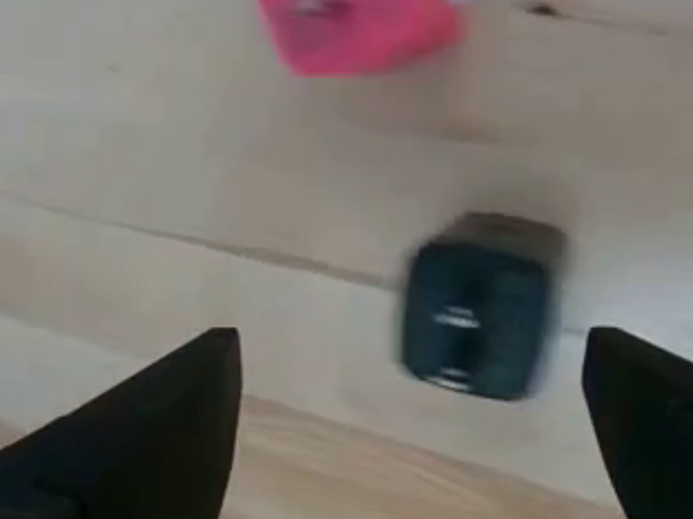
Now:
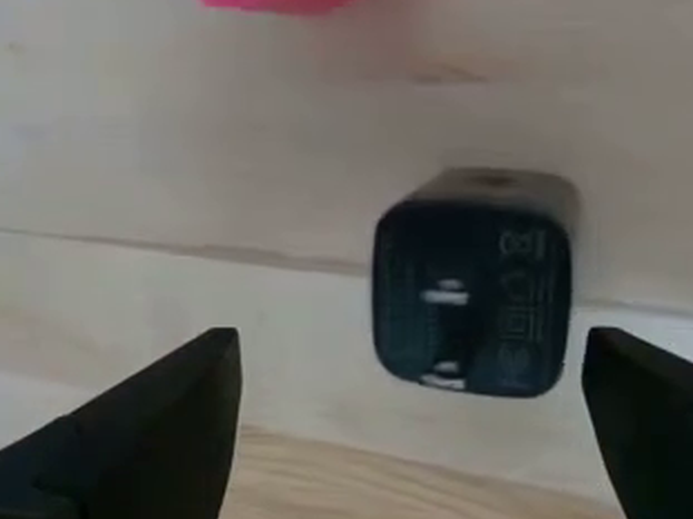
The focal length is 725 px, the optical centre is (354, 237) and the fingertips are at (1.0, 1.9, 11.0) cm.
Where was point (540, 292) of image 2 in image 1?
[531, 323]
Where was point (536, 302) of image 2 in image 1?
[528, 330]
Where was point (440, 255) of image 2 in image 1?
[460, 286]
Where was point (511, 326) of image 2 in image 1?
[507, 346]
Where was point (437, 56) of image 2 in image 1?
[466, 120]
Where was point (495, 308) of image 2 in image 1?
[496, 332]
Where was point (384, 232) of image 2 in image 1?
[420, 263]
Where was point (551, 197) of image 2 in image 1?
[545, 246]
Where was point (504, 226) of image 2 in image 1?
[511, 269]
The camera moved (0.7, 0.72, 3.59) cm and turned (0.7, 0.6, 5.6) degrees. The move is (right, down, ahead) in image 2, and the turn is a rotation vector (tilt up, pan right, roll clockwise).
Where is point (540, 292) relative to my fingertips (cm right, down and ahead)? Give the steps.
In image 1: (531, 323)
Lens distortion: small
With the camera's turn undone = (531, 323) rotated by (-0.7, -0.6, -5.6) degrees = (531, 314)
Shift in y = 314 − 292 = 22 px
Pixels from centre = 314 − 237 = 77 px
Depth = (focal length × move down − pixels from centre × move ahead) / shift = (725 × 0.72 − 77 × 3.59) / 22 = (522 − 276.43) / 22 = 245.57 / 22 = 11.2 cm
Right of the camera = (x − centre x) × depth / focal length = (540 − 354) × 11.2 / 725 = 2.9 cm
Down from the camera = (y − centre y) × depth / focal length = (292 − 237) × 11.2 / 725 = 0.8 cm
From the fingertips = (right, down, depth) − fingertips = (2.9, 0.8, 11.2) − (1.0, 1.9, 11.0) = (1.9, -1.1, 0.2) cm
Is that point where the fingertips would close? maybe
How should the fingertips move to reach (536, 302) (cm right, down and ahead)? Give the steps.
In image 1: (528, 330)
Lens distortion: small
With the camera's turn undone = (528, 330) rotated by (-0.7, -0.6, -5.6) degrees = (529, 322)
Shift in y = 322 − 302 = 20 px
Pixels from centre = 322 − 237 = 85 px
Depth = (focal length × move down − pixels from centre × move ahead) / shift = (725 × 0.72 − 85 × 3.59) / 20 = (522 − 305.15) / 20 = 216.85 / 20 = 10.8 cm
Right of the camera = (x − centre x) × depth / focal length = (536 − 354) × 10.8 / 725 = 2.7 cm
Down from the camera = (y − centre y) × depth / focal length = (302 − 237) × 10.8 / 725 = 1.0 cm
From the fingertips = (right, down, depth) − fingertips = (2.7, 1.0, 10.8) − (1.0, 1.9, 11.0) = (1.7, -0.9, -0.2) cm
Is that point where the fingertips would close? yes
